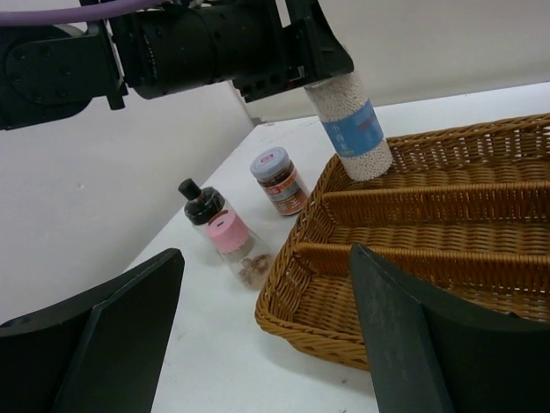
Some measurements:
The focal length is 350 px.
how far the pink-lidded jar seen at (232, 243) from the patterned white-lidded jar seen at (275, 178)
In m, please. around 0.132 meters
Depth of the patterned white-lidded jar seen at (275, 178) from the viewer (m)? around 0.509 meters
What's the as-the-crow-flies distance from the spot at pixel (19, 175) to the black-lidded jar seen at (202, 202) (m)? around 0.382 meters
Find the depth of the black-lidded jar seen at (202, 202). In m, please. around 0.490 meters
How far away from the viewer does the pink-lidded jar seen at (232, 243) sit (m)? around 0.425 meters
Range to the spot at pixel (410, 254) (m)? around 0.320 meters
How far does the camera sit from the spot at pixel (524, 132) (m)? around 0.369 meters
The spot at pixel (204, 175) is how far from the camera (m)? around 0.903 meters
